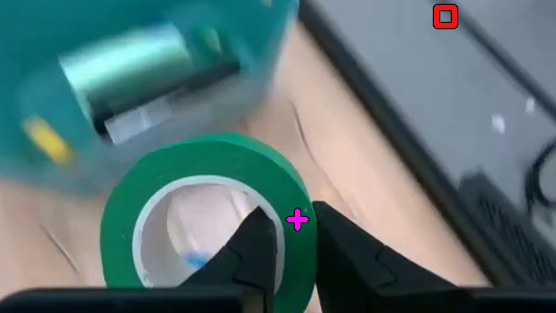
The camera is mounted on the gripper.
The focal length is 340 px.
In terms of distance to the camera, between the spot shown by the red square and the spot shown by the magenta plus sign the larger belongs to the spot shown by the red square.
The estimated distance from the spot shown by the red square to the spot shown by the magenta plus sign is 1772 millimetres.
